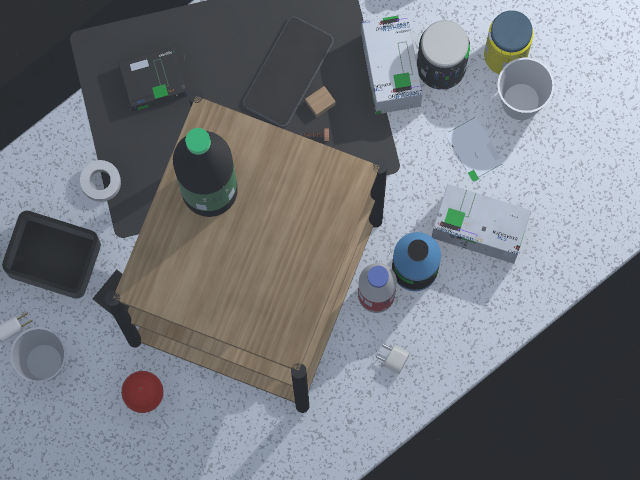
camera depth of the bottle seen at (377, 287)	3.70 m
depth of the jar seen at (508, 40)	3.77 m
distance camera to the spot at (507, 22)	3.78 m
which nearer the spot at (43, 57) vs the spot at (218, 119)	the spot at (218, 119)
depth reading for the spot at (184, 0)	4.86 m
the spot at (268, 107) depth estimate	3.90 m
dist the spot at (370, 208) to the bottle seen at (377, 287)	0.12 m
